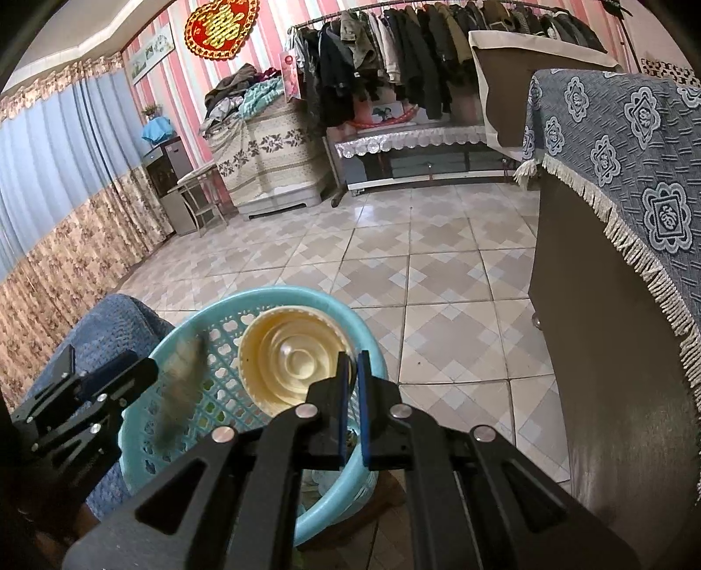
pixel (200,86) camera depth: 1.72 meters.
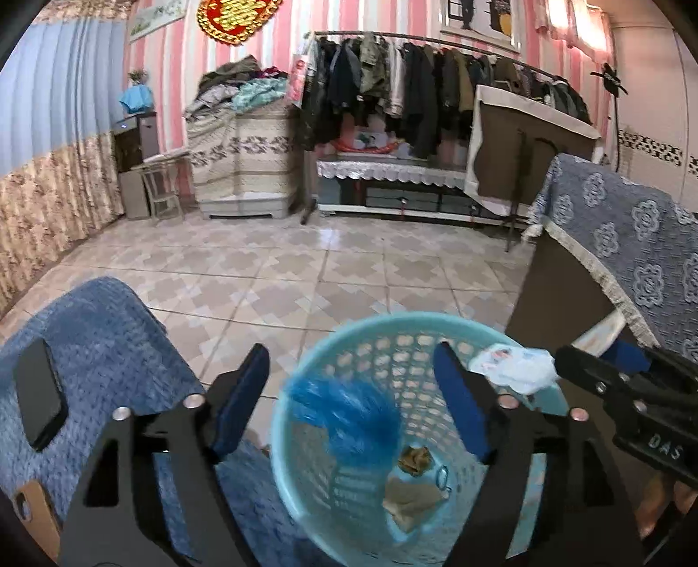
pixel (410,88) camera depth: 1.30 meters.
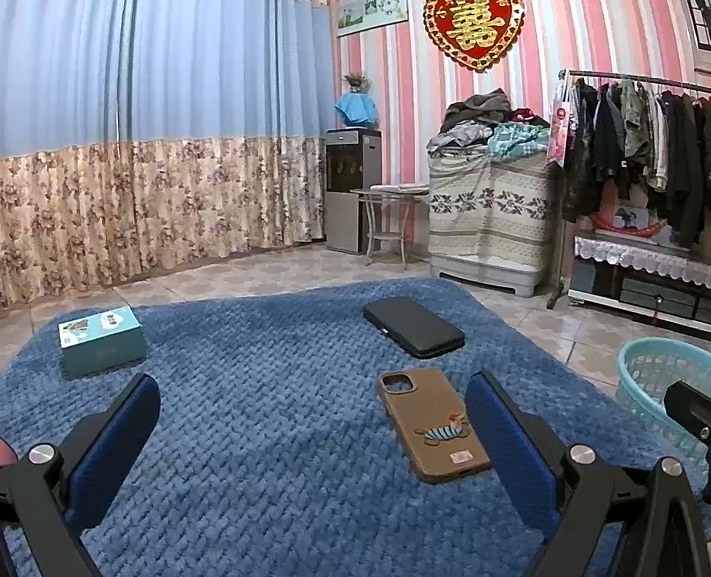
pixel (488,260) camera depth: 2.21 meters.
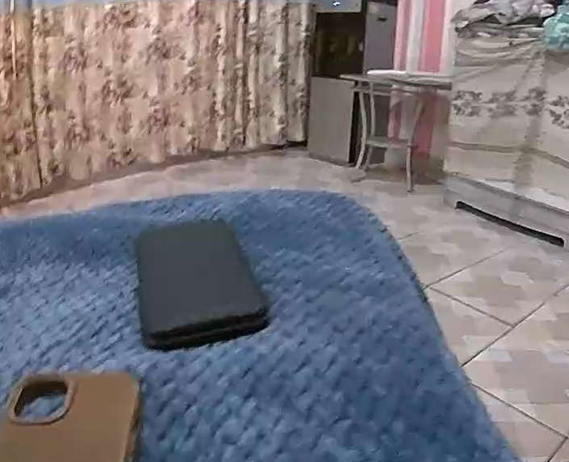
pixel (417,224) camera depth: 1.98 meters.
